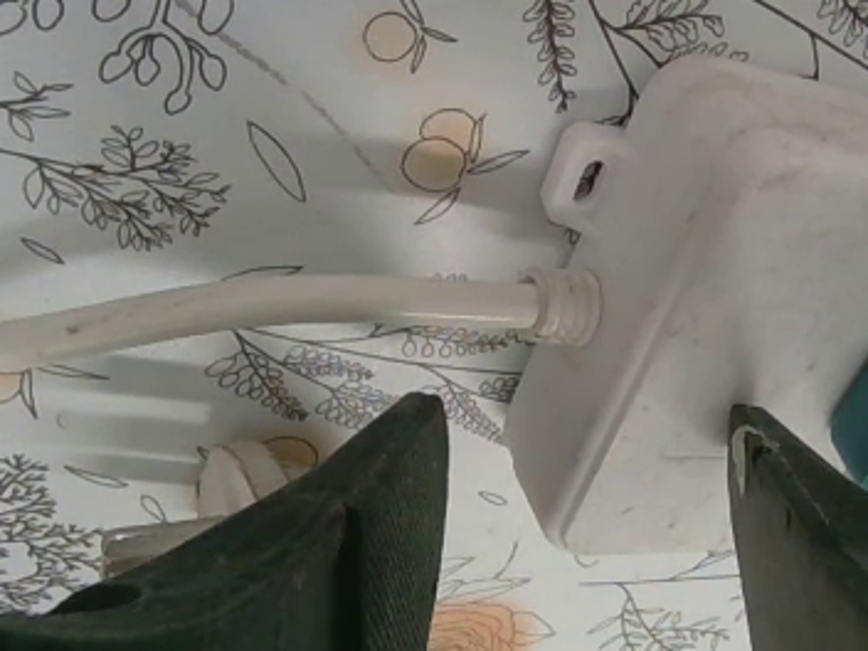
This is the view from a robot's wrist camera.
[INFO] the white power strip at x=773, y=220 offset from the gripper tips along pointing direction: 0.6cm
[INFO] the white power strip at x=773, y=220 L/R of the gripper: right
